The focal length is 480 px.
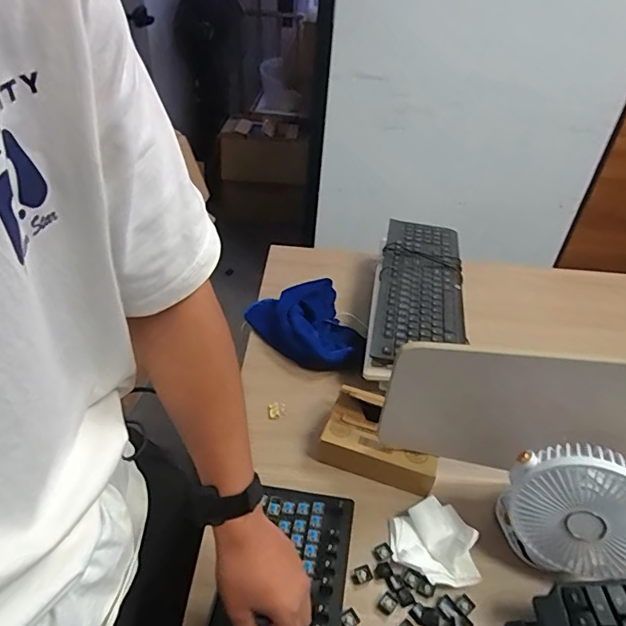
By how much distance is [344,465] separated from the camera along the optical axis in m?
0.687

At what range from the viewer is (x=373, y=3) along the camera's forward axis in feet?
4.948

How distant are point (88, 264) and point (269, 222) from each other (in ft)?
6.508

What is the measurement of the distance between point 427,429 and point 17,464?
546 mm

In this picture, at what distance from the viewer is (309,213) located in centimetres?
220.7

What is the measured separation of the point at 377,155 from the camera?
1.825 m

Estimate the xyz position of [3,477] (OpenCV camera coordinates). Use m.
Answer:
(-0.182, 0.096, 0.280)

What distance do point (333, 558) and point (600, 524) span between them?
0.292m

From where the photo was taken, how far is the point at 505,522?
0.631 metres

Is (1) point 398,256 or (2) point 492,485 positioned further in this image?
(1) point 398,256

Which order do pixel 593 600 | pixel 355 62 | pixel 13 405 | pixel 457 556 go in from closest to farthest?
pixel 13 405, pixel 593 600, pixel 457 556, pixel 355 62

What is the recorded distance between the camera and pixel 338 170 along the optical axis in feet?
6.305

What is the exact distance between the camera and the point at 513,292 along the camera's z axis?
3.534ft

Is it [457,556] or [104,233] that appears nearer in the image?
[104,233]

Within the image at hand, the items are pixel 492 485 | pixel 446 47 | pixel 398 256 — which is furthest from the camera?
pixel 446 47

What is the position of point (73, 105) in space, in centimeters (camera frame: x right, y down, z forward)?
(-12.6, -10.9, 25.6)

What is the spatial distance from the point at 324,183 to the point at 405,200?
328 millimetres

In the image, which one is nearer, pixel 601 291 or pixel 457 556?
pixel 457 556

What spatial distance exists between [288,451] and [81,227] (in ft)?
1.678

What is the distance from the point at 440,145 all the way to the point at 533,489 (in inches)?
57.19

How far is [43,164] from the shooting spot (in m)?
0.269

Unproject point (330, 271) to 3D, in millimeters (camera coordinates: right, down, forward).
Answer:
(41, -96, 1108)

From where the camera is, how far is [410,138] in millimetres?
1745
